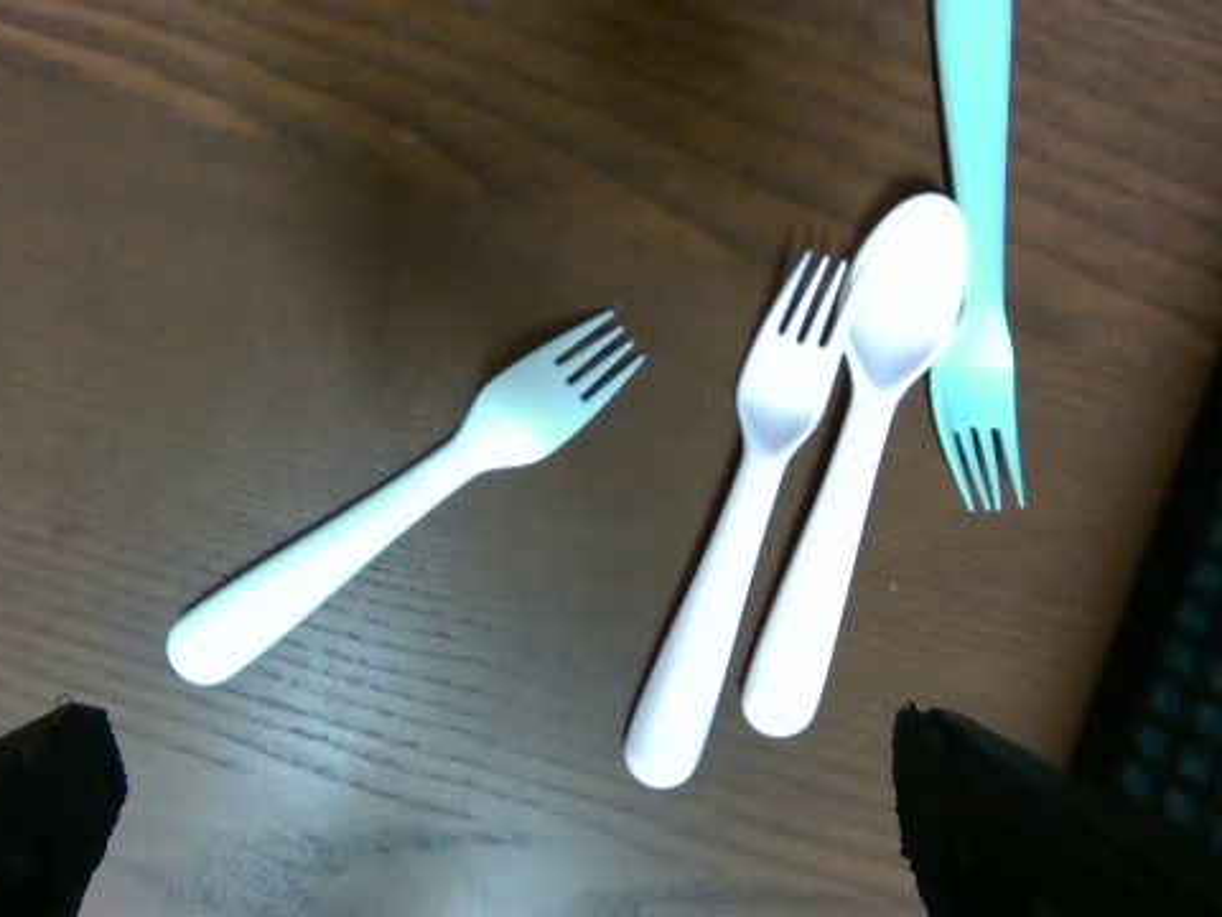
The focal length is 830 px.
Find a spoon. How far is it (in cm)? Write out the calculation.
Location: (907, 284)
Opposite edges: (790, 735), (930, 195)
Size in the image = √((930 − 790)² + (735 − 195)²) = 558 px
True size ≈ 16.0 cm
Depth = focal length × true size ÷ size in the image = 830 × 16.0 ÷ 558 = 23.8 cm
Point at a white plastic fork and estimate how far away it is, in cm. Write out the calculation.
Location: (546, 396)
Opposite edges: (178, 674), (624, 339)
Size in the image = √((624 − 178)² + (674 − 339)²) = 558 px
True size ≈ 16.0 cm
Depth = focal length × true size ÷ size in the image = 830 × 16.0 ÷ 558 = 23.8 cm
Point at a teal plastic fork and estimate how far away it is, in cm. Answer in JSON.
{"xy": [976, 373], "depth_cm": 23.8}
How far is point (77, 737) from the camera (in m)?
0.088
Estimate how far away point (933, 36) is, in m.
0.233
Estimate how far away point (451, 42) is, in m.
0.226
